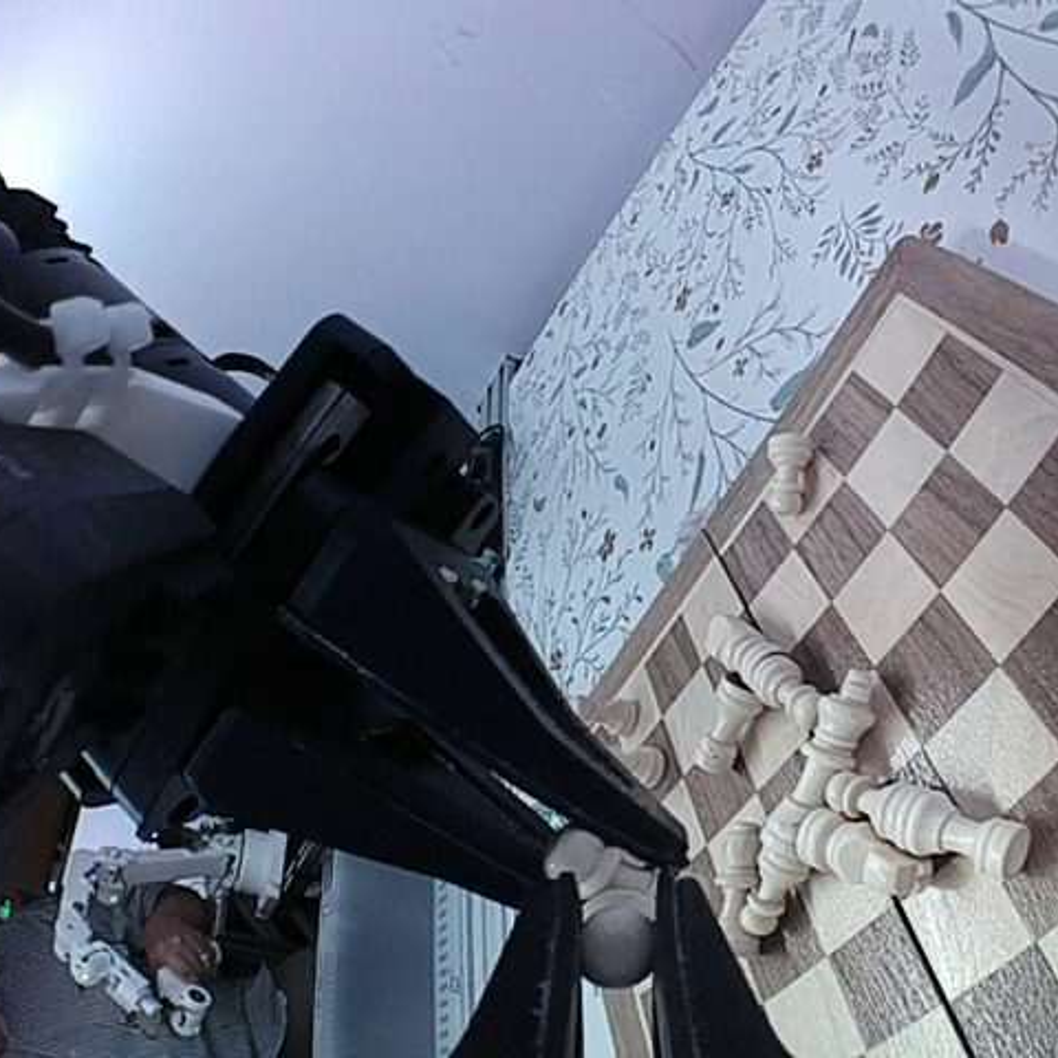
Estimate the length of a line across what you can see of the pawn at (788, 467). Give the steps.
Real span ≈ 2.8 cm
Edge pixels: (787, 515), (790, 433)
Span in the image = sqrt((790 - 787)^2 + (515 - 433)^2) = 82 px
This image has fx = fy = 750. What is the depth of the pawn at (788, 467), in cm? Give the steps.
Depth = focal length * real span / span in the image = 750 * 2.8 / 82 = 25.6 cm
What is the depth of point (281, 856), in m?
1.03
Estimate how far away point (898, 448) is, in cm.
22.3
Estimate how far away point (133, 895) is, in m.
0.83
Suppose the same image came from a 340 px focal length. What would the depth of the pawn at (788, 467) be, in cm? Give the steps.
Depth = focal length * real span / span in the image = 340 * 2.8 / 82 = 11.6 cm
